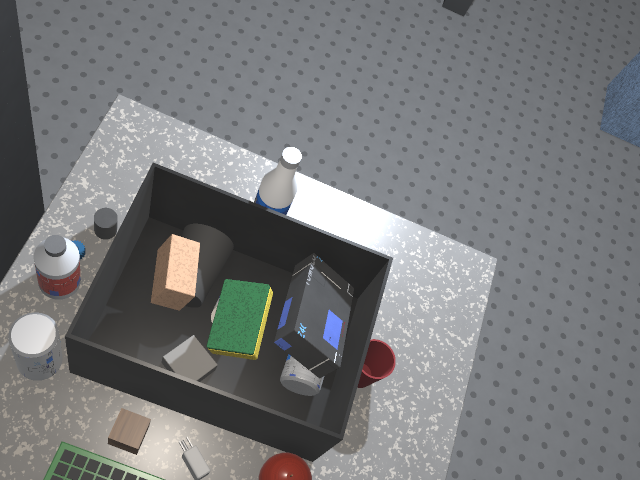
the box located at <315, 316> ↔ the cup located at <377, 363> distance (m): 0.18
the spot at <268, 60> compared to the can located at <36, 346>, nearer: can located at <36, 346>
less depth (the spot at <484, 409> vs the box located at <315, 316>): box located at <315, 316>
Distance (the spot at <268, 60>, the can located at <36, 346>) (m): 1.61
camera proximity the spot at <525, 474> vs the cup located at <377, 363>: cup located at <377, 363>
